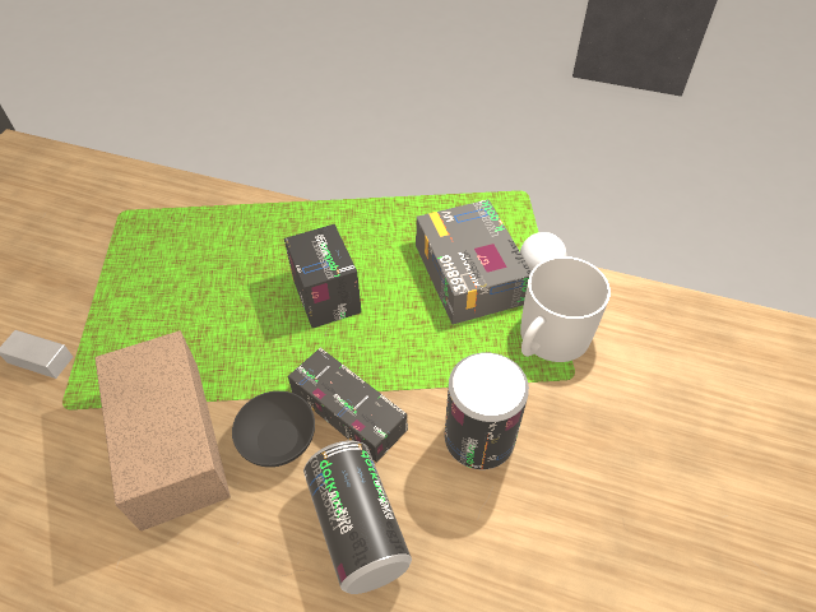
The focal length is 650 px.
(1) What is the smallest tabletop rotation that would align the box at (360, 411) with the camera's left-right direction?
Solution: 41 degrees
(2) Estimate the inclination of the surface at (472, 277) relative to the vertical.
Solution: 90 degrees
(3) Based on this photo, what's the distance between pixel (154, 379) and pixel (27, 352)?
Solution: 18.8 cm
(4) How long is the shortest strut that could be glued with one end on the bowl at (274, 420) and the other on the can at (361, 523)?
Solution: 1.9 cm
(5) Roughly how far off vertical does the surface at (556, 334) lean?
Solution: 1 degree
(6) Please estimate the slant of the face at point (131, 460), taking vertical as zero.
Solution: 90 degrees
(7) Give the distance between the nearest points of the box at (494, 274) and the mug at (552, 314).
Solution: 0.8 cm
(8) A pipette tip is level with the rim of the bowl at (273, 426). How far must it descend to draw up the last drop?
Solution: 2.5 cm
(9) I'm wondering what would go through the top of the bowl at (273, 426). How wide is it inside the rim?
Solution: 8.1 cm
